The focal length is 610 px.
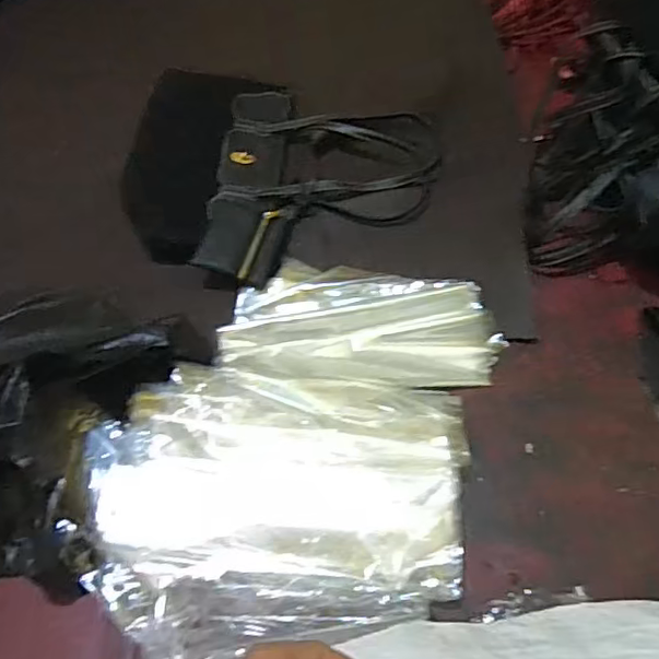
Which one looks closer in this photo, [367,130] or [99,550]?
[99,550]

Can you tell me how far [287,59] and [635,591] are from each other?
0.92m

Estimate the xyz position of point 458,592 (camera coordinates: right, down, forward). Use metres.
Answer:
(0.121, 0.245, 0.605)

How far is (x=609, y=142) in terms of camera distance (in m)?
0.74

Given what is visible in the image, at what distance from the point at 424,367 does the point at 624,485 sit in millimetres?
242

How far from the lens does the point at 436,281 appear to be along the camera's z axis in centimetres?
81.9

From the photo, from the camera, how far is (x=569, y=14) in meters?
1.09

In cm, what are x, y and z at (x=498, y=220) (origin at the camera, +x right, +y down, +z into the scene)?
(23.9, -15.5, 85.6)

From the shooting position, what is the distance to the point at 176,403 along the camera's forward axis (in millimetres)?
683

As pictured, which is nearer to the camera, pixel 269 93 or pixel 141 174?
pixel 141 174

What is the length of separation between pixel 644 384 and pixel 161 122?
766 millimetres

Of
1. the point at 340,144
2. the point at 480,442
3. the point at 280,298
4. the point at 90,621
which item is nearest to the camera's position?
the point at 90,621

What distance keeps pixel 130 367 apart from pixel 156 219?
239mm

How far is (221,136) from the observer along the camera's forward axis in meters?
0.97

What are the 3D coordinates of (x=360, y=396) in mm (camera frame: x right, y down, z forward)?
(35, 74, 708)

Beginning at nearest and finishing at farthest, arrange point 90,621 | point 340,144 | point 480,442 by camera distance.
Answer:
point 90,621 < point 480,442 < point 340,144

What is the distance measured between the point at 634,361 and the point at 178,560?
1.850 feet

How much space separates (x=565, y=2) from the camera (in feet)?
3.56

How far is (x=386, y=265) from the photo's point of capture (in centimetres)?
84.5

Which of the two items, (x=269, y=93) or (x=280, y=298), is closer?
(x=280, y=298)

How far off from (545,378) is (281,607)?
39.8 cm

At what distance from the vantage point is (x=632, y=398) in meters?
0.73

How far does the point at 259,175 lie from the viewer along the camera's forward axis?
95.4 centimetres
